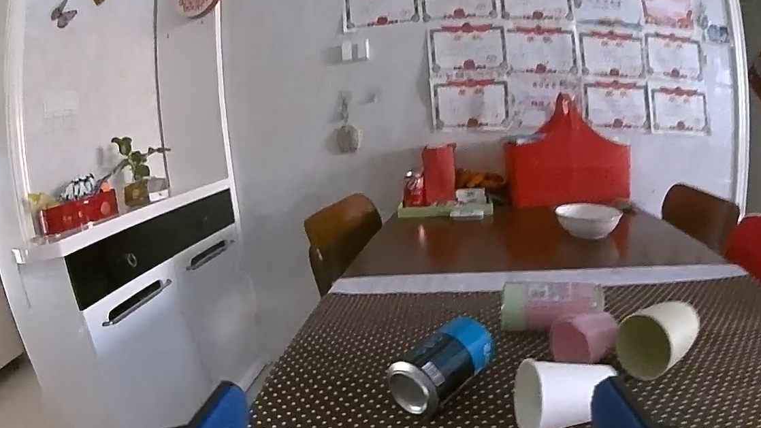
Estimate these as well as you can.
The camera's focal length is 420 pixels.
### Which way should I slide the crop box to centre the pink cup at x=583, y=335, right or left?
right

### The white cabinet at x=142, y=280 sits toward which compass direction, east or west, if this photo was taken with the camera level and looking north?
west

